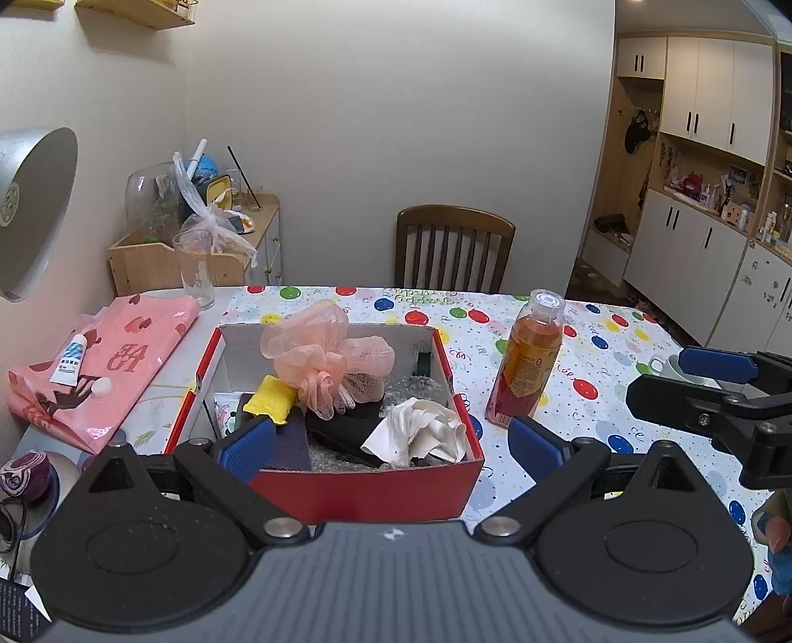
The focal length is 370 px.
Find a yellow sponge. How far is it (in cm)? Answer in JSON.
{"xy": [273, 400], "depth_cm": 33.6}
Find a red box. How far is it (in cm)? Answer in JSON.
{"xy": [232, 365], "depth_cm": 44.9}
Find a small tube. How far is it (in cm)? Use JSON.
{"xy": [75, 355], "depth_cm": 44.8}
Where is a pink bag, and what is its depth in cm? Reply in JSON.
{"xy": [138, 331], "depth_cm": 53.4}
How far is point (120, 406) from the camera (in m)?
0.398
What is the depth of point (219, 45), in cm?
86.7
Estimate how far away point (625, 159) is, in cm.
256.6
